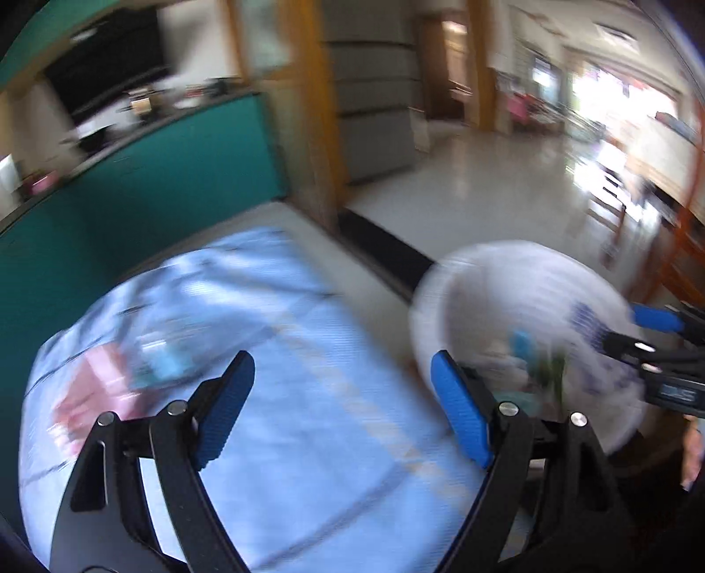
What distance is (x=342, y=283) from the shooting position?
1045mm

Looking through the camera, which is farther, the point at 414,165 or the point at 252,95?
the point at 414,165

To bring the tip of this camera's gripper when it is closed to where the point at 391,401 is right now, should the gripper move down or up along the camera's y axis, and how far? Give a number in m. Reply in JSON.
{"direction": "down", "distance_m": 0.047}

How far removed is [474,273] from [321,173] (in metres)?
0.978

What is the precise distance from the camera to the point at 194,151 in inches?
49.57

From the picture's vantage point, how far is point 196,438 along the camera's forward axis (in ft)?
0.203

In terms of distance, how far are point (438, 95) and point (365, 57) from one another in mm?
3539

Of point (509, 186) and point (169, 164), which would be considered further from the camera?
point (509, 186)

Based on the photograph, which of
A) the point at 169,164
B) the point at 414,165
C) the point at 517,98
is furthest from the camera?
the point at 517,98

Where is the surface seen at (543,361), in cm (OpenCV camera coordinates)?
(30.5, 11.7, 31.2)

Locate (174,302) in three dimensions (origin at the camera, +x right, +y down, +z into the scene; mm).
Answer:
(-206, 23, 291)

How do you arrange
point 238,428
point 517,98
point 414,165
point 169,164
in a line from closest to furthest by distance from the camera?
point 238,428, point 169,164, point 414,165, point 517,98

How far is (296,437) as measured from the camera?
6.42 inches

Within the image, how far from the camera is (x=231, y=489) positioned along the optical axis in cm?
13.3

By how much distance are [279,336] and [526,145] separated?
382.6cm

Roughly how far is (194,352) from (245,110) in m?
1.564

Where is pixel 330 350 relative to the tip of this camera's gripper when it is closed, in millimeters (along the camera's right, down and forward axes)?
(-8, 19, 85)

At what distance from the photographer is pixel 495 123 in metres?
3.022

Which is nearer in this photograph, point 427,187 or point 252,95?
point 252,95

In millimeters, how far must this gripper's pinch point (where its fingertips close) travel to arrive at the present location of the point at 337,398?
71

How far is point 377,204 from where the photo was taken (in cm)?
151.4

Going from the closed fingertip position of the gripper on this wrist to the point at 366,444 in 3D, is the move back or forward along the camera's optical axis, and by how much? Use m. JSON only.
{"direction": "forward", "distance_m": 0.023}

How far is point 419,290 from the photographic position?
37.10 inches

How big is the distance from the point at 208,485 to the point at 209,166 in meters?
1.628

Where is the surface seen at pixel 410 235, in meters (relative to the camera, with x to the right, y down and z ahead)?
(0.329, -0.230, 1.236)

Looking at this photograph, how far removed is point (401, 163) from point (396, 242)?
0.991 metres

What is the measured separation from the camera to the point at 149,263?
1405mm
